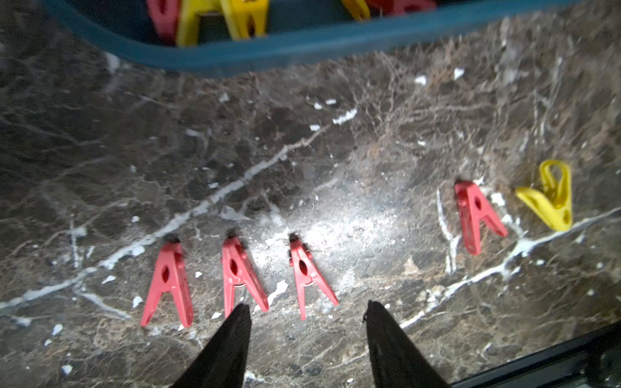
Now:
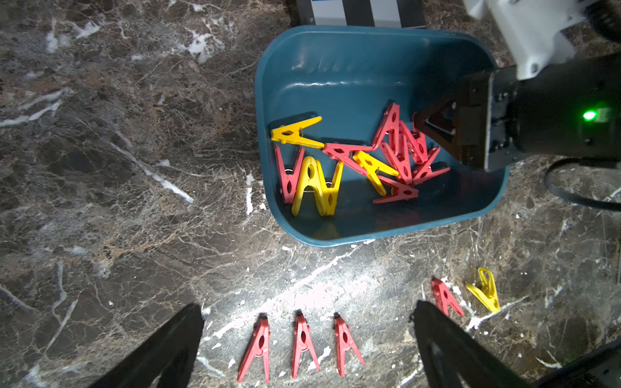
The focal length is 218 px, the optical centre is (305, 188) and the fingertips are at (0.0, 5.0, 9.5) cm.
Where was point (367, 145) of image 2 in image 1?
out of view
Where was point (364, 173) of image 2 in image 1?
out of view
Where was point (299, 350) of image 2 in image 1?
[229, 285]
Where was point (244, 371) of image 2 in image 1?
[147, 311]
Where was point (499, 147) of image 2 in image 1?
out of view
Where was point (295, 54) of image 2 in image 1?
out of view
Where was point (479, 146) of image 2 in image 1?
out of view
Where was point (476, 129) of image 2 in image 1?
out of view
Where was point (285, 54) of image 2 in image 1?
out of view
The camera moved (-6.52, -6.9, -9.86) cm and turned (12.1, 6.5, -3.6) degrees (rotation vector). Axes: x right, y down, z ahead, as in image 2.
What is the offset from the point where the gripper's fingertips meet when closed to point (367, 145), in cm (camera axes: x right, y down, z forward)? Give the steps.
Same point in image 1: out of view, so can't triangulate
Depth: about 25.2 cm
Right of the camera: about 7.2 cm
Down from the camera: about -4.7 cm
Offset = (right, down, depth) - fingertips = (7.2, -4.7, 25.2) - (0.0, 5.0, 9.5) = (7.2, -9.7, 15.7) cm
Would the fingertips close on that exact spot? no
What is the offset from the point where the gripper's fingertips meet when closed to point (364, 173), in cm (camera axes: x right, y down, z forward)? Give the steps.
Same point in image 1: out of view, so can't triangulate
Depth: about 24.3 cm
Right of the camera: about 6.6 cm
Down from the camera: about -1.5 cm
Offset = (right, down, depth) - fingertips = (6.6, -1.5, 24.3) - (0.0, 5.0, 9.5) = (6.6, -6.5, 14.8) cm
Would the fingertips close on that exact spot? no
